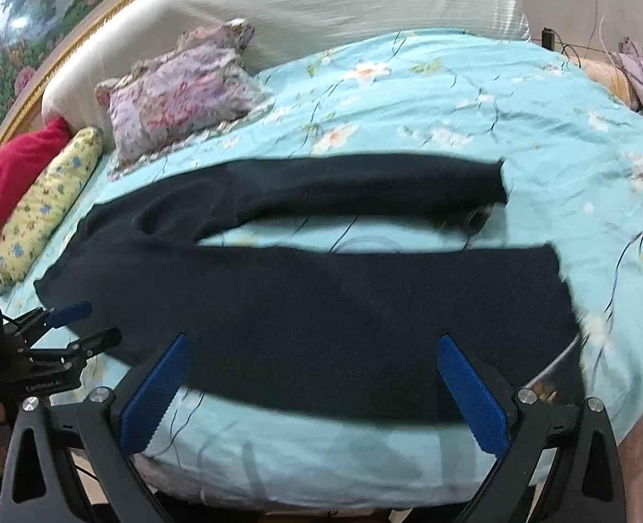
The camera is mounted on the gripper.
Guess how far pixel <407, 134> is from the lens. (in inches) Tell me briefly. Looks like 12.4 inches.
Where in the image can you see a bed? <411, 94>
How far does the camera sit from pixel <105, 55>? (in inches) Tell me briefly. The camera is 17.4 inches from pixel <105, 55>.
